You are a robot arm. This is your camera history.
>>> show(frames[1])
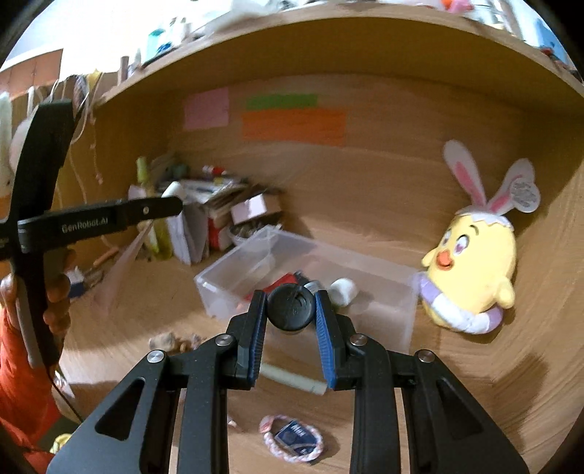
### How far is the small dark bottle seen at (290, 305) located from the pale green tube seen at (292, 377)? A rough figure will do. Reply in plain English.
A string stretched from the small dark bottle seen at (290, 305) to the pale green tube seen at (292, 377) would measure 174 millimetres.

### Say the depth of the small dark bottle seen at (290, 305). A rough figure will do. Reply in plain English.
The small dark bottle seen at (290, 305) appears at a camera distance of 110 millimetres.

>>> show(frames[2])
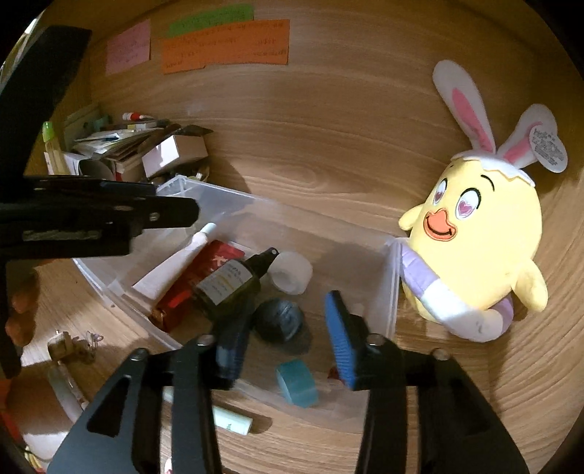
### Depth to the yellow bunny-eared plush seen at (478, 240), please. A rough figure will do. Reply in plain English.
The camera sees the yellow bunny-eared plush seen at (478, 240) at a depth of 128 millimetres.

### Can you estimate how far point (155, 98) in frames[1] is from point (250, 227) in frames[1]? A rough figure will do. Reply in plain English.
The 3D distance between point (250, 227) in frames[1] and point (155, 98) in frames[1] comes to 442 millimetres.

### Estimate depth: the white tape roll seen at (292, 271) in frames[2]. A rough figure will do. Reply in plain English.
Seen from the camera, the white tape roll seen at (292, 271) in frames[2] lies at a depth of 205 millimetres.

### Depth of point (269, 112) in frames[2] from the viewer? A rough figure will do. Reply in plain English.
In camera coordinates, point (269, 112) in frames[2] has a depth of 255 millimetres.

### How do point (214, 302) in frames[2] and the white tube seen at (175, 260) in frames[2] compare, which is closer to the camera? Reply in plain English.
Of the two, point (214, 302) in frames[2] and the white tube seen at (175, 260) in frames[2], the one nearest the camera is point (214, 302) in frames[2].

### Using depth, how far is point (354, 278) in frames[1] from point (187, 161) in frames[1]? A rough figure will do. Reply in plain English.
The segment joining point (354, 278) in frames[1] and point (187, 161) in frames[1] has a length of 480 millimetres.

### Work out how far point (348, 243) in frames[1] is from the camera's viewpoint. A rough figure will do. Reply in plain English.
Point (348, 243) in frames[1] appears at a camera distance of 433 millimetres.

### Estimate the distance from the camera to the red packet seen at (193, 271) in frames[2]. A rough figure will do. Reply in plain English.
The scene depth at the red packet seen at (193, 271) in frames[2] is 218 millimetres.

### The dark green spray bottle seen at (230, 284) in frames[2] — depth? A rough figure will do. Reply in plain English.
The scene depth at the dark green spray bottle seen at (230, 284) in frames[2] is 180 millimetres.

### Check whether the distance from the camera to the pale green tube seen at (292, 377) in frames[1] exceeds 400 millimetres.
No

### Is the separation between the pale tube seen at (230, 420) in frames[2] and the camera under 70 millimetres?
No

